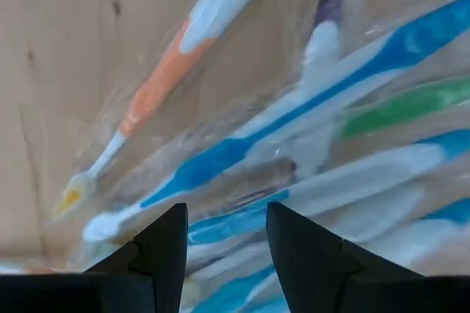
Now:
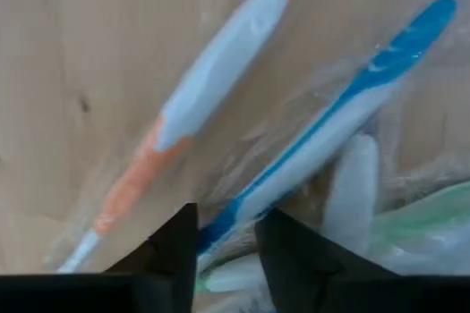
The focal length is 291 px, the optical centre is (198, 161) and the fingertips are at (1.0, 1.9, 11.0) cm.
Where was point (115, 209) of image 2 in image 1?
[142, 109]
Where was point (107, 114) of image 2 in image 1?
[137, 19]
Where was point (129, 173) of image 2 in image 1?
[156, 73]
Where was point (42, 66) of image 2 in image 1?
out of view
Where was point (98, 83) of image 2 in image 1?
out of view
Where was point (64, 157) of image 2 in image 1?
[94, 59]
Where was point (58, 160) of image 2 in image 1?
[89, 62]
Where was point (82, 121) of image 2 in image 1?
[114, 24]
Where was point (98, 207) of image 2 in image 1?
[125, 108]
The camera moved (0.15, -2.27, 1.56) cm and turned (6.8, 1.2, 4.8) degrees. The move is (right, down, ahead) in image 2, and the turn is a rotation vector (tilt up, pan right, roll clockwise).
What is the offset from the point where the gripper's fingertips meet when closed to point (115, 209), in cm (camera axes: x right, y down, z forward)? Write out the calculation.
Same point in image 1: (142, 109)
Lens distortion: small
Corrected for the turn = (142, 109) rotated by (-6.8, -1.2, -4.8) degrees = (134, 149)
Disparity in y = 149 - 209 = -60 px
Pixels from centre = 149 - 161 = -12 px
Depth = (focal length * move down - pixels from centre * move ahead) / disparity = (291 * (-2.27) - (-12) * 1.56) / (-60) = (-660.57 - (-18.72)) / (-60) = -641.85 / (-60) = 10.7 cm
Right of the camera = (x - centre x) * depth / focal length = (115 - 198) * 10.7 / 291 = -3.1 cm
Down from the camera = (y - centre y) * depth / focal length = (209 - 161) * 10.7 / 291 = 1.8 cm
From the fingertips = (right, down, depth) - fingertips = (-3.1, 1.8, 10.7) - (1.0, 1.9, 11.0) = (-4.1, -0.1, -0.3) cm
Between the fingers? maybe
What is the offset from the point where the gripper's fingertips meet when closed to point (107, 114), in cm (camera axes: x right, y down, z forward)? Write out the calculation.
Same point in image 1: (137, 19)
Lens distortion: small
Corrected for the turn = (137, 19) rotated by (-6.8, -1.2, -4.8) degrees = (124, 64)
Disparity in y = 64 - 114 = -50 px
Pixels from centre = 64 - 161 = -97 px
Depth = (focal length * move down - pixels from centre * move ahead) / disparity = (291 * (-2.27) - (-97) * 1.56) / (-50) = (-660.57 - (-151.32)) / (-50) = -509.25 / (-50) = 10.2 cm
Right of the camera = (x - centre x) * depth / focal length = (107 - 198) * 10.2 / 291 = -3.2 cm
Down from the camera = (y - centre y) * depth / focal length = (114 - 161) * 10.2 / 291 = -1.6 cm
From the fingertips = (right, down, depth) - fingertips = (-3.2, -1.6, 10.2) - (1.0, 1.9, 11.0) = (-4.2, -3.5, -0.8) cm
Between the fingers? no
